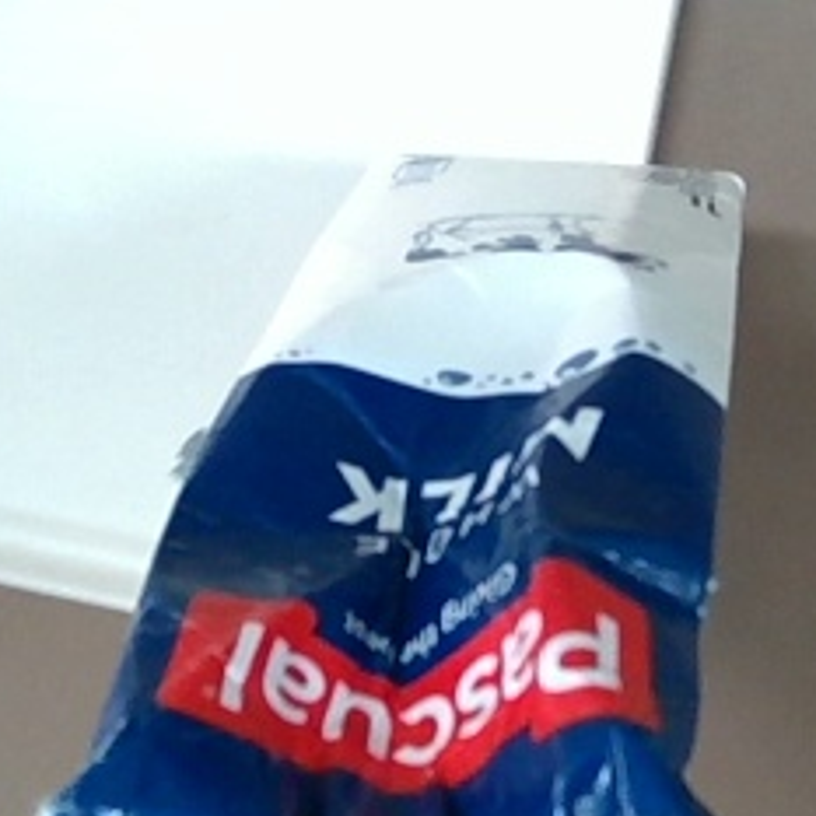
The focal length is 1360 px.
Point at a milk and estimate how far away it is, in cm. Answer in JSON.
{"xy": [436, 604], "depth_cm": 13.8}
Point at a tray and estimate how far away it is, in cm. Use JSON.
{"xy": [15, 246], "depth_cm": 37.7}
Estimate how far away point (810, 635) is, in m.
0.367
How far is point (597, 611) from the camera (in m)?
0.127
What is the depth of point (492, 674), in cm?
12.6
